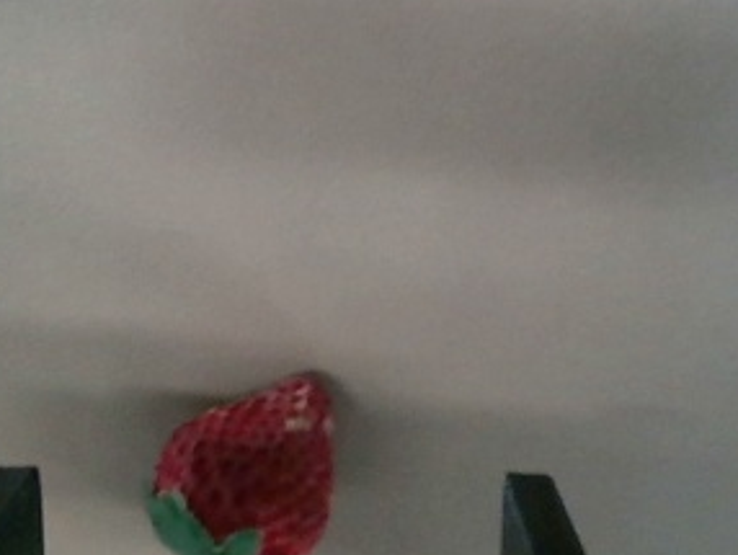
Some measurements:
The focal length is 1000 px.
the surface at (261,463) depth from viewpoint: 173 mm
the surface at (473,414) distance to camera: 193 mm
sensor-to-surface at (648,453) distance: 196 mm
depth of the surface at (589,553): 204 mm
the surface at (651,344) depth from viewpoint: 188 mm
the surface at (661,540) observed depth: 203 mm
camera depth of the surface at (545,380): 191 mm
